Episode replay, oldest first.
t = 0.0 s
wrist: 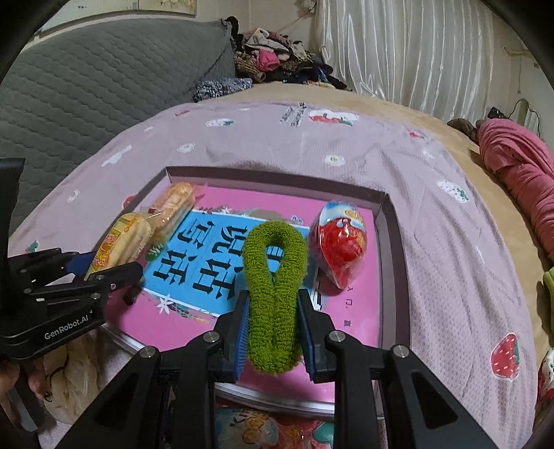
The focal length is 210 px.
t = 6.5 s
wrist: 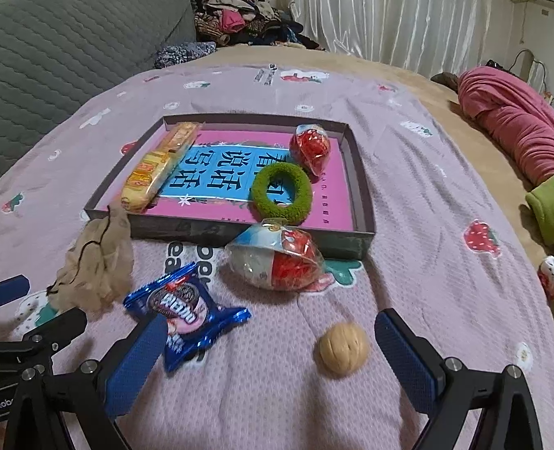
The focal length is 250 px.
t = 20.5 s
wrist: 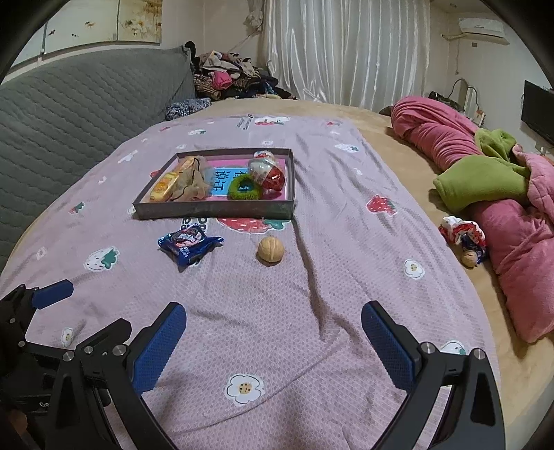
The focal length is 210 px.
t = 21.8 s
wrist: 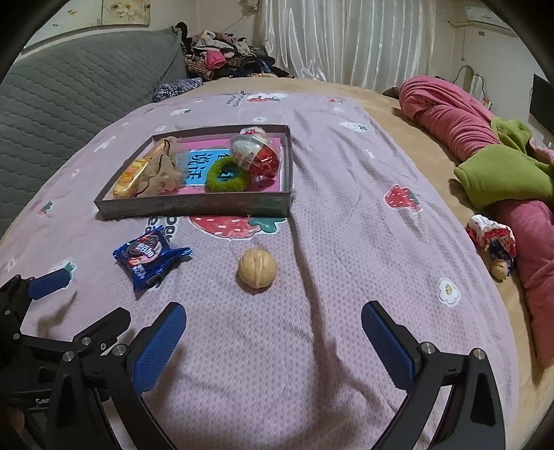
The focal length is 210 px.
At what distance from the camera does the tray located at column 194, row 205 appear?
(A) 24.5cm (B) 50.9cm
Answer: A
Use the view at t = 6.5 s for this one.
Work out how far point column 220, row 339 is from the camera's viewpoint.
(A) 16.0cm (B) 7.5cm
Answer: A
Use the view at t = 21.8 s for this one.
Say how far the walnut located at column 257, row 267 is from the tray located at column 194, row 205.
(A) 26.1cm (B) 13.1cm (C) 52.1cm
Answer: B
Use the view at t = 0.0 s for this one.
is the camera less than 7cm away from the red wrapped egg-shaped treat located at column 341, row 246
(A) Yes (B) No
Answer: B
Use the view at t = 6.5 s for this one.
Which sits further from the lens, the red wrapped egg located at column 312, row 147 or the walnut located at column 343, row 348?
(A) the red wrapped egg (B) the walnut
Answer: A
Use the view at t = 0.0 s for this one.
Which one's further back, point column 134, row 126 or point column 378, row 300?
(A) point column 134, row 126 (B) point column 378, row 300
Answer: A
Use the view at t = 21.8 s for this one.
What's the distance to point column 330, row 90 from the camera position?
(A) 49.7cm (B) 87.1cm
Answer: B
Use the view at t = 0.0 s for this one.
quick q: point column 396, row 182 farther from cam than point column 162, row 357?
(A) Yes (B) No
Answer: A
